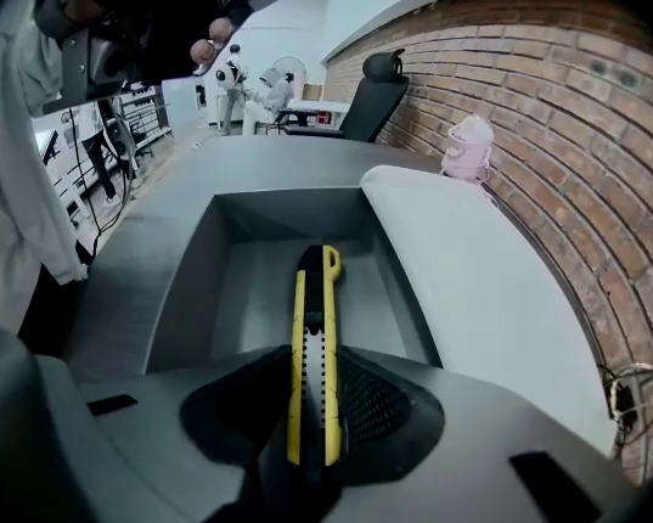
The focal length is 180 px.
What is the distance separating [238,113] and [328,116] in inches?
98.37

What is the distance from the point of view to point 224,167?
0.28 m

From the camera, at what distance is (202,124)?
279.1 cm

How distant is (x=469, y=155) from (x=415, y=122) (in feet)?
1.83

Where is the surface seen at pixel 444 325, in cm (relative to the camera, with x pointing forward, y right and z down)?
(6.6, 4.8, 2.6)

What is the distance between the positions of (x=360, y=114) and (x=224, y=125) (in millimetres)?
3046

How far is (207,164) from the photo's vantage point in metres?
0.29

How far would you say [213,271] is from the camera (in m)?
0.13

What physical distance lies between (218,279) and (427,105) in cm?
98.7

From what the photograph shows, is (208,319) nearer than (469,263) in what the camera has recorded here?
No

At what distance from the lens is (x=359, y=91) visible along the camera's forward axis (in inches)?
33.93

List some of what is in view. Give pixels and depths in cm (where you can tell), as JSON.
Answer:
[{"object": "open grey box", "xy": [186, 277], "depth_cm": 9.1}, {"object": "brick wall", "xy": [613, 124]}, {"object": "utility knife", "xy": [313, 296], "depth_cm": 11.9}]

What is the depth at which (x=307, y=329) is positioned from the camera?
111 millimetres

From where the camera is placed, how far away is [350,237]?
0.599ft

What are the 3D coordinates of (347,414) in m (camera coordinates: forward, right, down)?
(0.086, 0.012, 0.086)

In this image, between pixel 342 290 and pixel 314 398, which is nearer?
pixel 314 398

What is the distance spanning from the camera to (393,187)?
12.8cm
